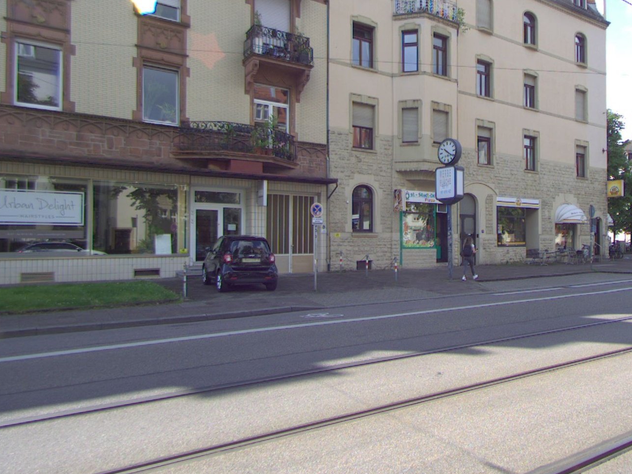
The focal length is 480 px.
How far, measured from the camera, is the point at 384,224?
2147 centimetres

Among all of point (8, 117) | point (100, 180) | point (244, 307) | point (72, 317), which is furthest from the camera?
point (100, 180)

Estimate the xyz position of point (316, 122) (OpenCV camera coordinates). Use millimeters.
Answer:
(43, -4507, 19855)

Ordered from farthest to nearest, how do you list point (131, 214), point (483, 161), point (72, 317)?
point (483, 161)
point (131, 214)
point (72, 317)

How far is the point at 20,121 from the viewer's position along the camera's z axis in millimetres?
15259

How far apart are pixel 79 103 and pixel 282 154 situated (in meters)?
6.71

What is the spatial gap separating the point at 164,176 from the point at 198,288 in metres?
5.02

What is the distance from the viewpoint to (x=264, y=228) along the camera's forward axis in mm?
19142

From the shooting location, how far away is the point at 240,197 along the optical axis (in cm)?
1900

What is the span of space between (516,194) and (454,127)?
578cm

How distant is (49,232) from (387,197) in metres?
12.8

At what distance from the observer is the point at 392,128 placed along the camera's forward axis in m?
21.5

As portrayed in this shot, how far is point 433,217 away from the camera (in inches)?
964

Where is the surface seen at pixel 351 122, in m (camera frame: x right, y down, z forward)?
(1.56, -4.82, 20.91)

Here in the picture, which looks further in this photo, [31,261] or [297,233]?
[297,233]

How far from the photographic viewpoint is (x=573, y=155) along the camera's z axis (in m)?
28.9

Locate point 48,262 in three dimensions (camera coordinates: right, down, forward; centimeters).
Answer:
(-797, 73, 1561)

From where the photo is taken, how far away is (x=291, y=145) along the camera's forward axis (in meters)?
19.4

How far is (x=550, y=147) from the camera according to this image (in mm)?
27232

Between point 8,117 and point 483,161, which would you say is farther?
point 483,161

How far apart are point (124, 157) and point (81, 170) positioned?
1309 millimetres

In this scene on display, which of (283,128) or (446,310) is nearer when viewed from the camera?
(446,310)

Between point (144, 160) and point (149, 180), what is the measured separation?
1675mm
